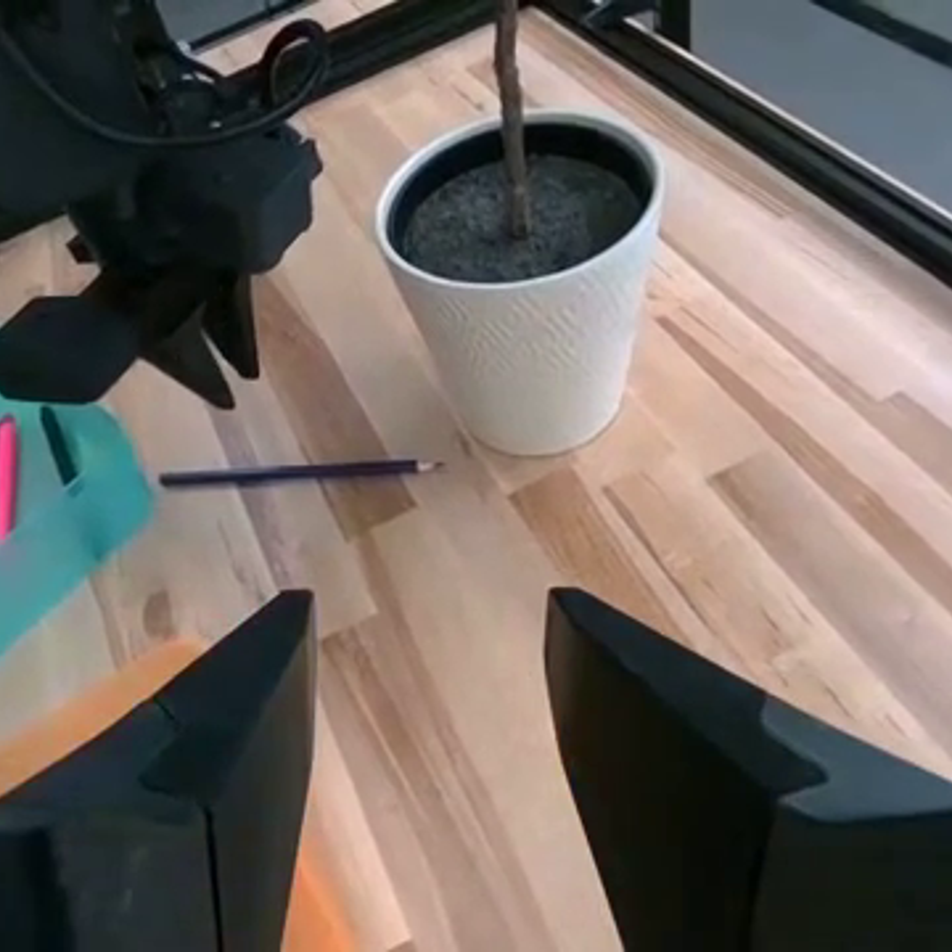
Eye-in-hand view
Figure out the distance from the fingertips to the white pot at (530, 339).
11.5 inches
does the dark pencil at (376, 466) fall within 9.6 inches of gripper tips
no
